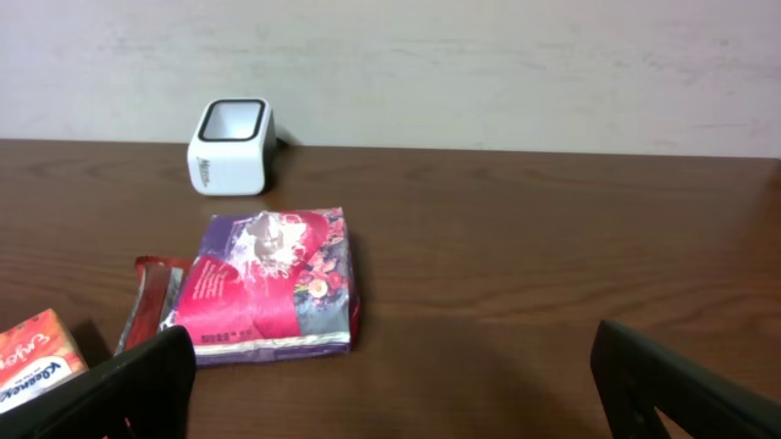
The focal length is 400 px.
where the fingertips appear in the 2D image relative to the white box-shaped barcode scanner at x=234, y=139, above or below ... Below
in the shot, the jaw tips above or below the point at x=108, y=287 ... Below
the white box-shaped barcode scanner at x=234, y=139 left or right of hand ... Left
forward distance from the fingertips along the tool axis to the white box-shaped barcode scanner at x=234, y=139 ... 15 inches
